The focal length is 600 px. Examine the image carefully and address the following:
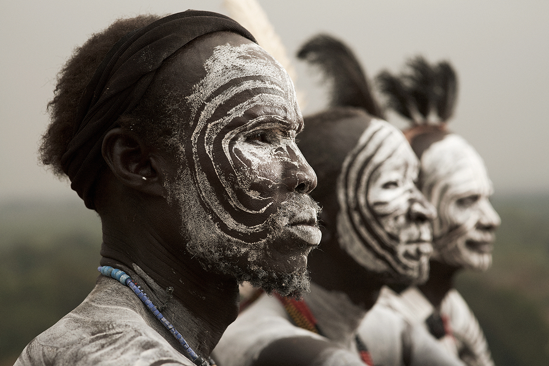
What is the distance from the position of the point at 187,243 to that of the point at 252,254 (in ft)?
0.61

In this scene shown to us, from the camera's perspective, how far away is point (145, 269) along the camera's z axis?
1.73 m

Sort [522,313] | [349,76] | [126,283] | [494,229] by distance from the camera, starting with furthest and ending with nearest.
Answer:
[522,313] → [494,229] → [349,76] → [126,283]

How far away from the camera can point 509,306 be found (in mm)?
6777

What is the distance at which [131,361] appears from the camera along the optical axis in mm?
1370

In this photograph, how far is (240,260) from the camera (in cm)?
170

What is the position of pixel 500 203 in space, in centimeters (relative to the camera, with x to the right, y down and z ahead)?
(291, 26, 777)

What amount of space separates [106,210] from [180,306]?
374 mm

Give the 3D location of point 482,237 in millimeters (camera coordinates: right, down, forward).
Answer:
(1497, 389, 4336)

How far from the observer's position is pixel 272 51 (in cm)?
304

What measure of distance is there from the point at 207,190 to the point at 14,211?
315 centimetres

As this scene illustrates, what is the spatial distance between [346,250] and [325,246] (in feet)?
0.33

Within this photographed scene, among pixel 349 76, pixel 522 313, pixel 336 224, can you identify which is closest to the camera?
pixel 336 224

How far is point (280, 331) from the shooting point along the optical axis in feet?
8.42

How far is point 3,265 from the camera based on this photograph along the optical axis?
4.00 meters

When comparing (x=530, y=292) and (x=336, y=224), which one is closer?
(x=336, y=224)

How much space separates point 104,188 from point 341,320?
154cm

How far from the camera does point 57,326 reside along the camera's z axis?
153cm

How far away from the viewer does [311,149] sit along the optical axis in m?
2.97

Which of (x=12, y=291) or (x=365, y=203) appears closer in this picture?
(x=365, y=203)

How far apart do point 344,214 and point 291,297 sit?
3.73 feet

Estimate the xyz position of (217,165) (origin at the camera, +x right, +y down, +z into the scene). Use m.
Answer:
(-0.16, -0.05, 1.69)

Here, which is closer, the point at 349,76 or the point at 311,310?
the point at 311,310
